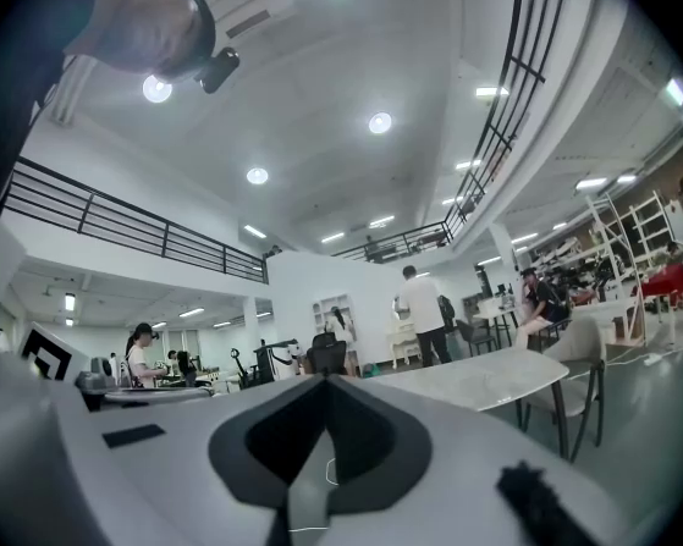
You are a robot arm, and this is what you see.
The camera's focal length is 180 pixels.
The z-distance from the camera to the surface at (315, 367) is 76 inches.
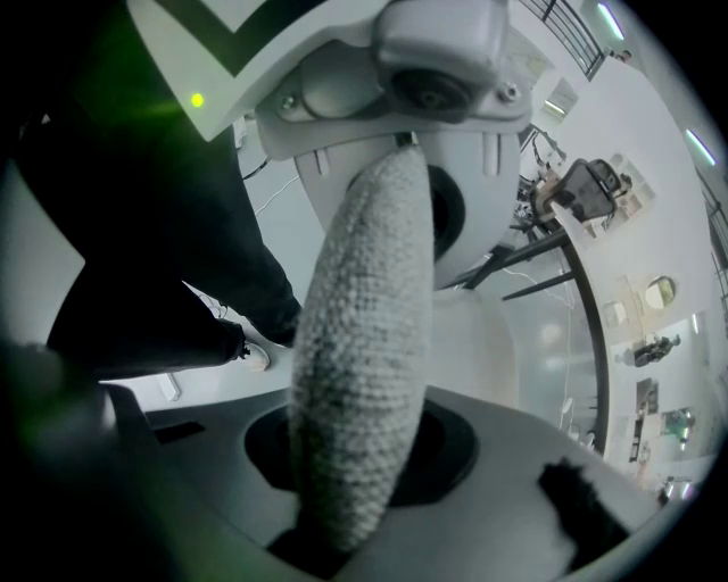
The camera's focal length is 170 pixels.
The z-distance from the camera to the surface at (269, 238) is 37 inches.
